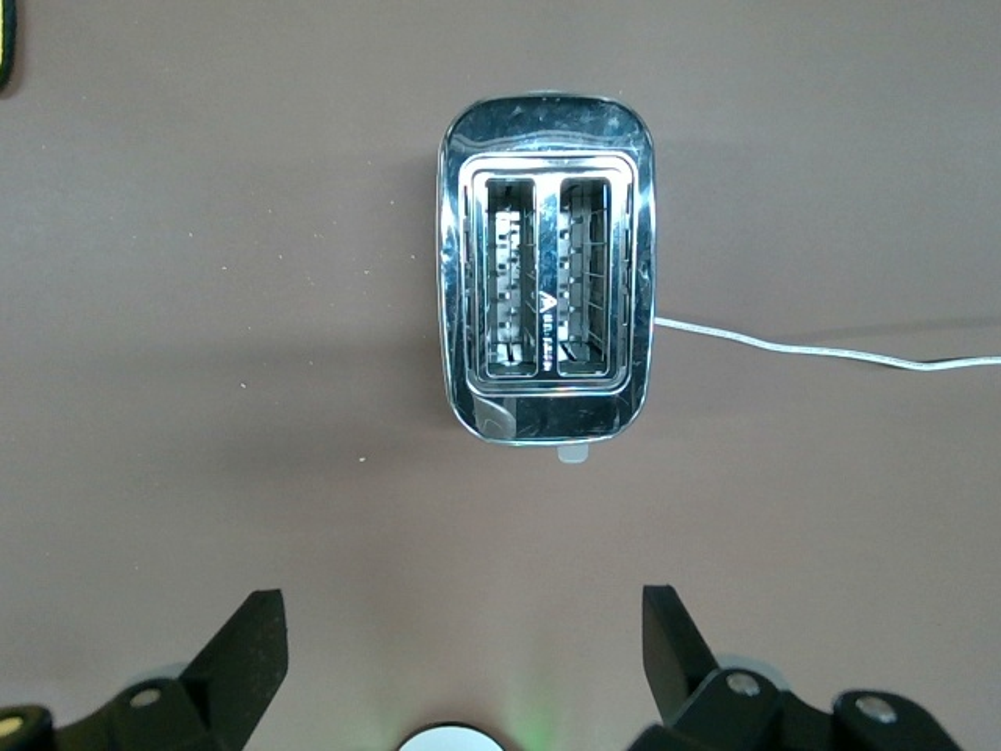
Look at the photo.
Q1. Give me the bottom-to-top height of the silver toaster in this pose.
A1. Approx. 18.0cm

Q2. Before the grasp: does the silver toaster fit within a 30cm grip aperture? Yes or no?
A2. Yes

